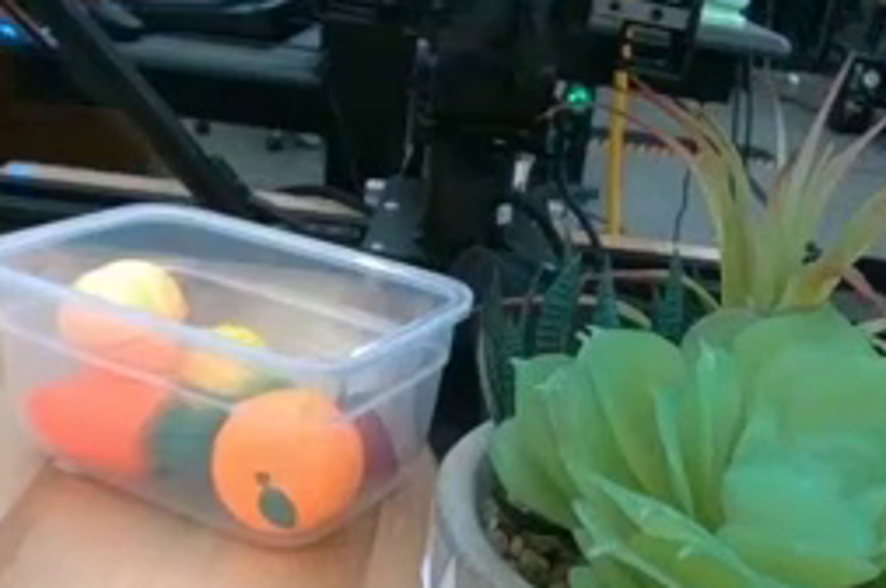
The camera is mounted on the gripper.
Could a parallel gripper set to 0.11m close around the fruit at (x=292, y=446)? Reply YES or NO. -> YES
